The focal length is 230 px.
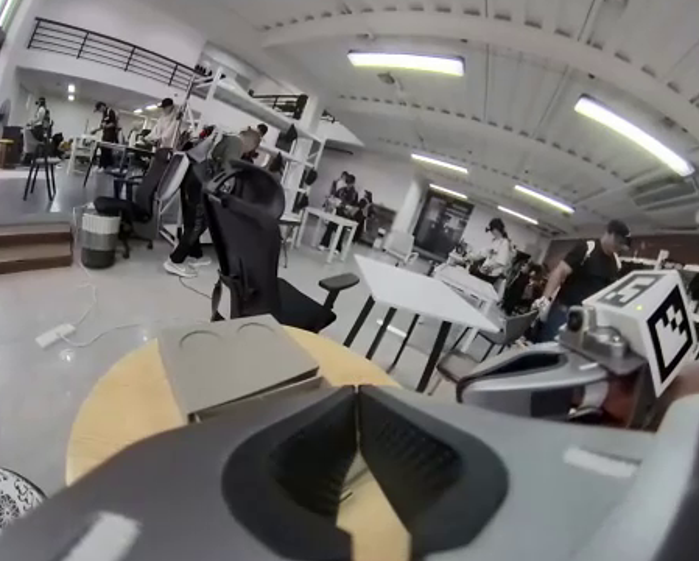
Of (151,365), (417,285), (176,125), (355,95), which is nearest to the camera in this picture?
(151,365)

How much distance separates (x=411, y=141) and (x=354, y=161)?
4.374ft

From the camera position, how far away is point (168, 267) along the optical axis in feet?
6.22

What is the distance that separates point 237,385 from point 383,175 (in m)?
5.09

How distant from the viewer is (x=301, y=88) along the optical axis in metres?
3.18

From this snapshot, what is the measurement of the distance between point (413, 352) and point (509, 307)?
3.86 m

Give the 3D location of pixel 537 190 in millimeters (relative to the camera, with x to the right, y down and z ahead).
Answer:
(3487, -1634, 3470)

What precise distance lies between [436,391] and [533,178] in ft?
15.35

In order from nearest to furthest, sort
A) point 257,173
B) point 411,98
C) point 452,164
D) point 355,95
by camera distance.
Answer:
point 257,173 → point 411,98 → point 355,95 → point 452,164

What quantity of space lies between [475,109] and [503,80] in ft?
2.89

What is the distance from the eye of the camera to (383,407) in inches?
3.45

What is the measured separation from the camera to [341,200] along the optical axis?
3911 mm

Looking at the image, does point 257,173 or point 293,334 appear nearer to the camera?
point 293,334

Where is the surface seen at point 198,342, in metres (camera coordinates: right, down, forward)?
(-0.262, 0.109, 0.361)

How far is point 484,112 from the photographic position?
2.51 metres

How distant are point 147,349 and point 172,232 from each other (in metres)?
2.77

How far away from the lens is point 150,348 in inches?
13.89

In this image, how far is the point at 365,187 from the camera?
4.82 m

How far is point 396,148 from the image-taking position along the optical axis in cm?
460.2

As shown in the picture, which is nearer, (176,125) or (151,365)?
(151,365)

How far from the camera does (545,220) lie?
423.4 centimetres

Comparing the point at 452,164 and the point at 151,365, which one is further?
the point at 452,164

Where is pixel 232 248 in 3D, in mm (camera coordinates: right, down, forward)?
(-491, -132, 920)
